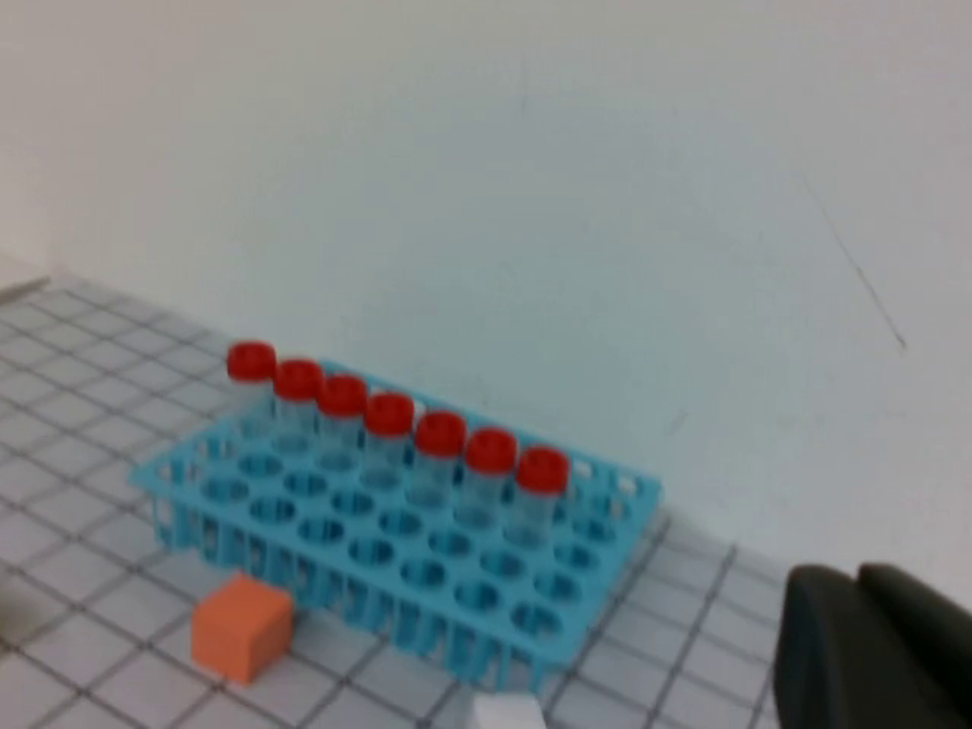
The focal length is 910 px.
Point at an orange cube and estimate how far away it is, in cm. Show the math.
Position in the image: (245, 621)
Opposite edges: (198, 605), (284, 649)
Size in the image = √((284 - 198)² + (649 - 605)²) = 97 px
True size ≈ 4.7 cm
Depth = focal length · true size / size in the image = 910 · 4.7 / 97 = 44.1 cm
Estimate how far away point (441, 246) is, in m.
0.597
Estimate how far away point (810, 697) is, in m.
0.099
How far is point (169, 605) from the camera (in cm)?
46.6
